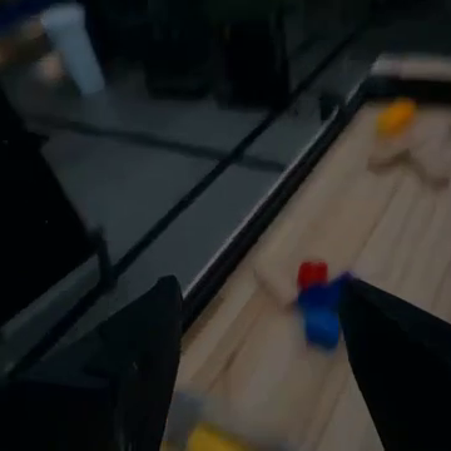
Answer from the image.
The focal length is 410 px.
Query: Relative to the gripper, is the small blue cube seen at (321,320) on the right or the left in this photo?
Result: right
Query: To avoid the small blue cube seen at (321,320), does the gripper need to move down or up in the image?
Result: up
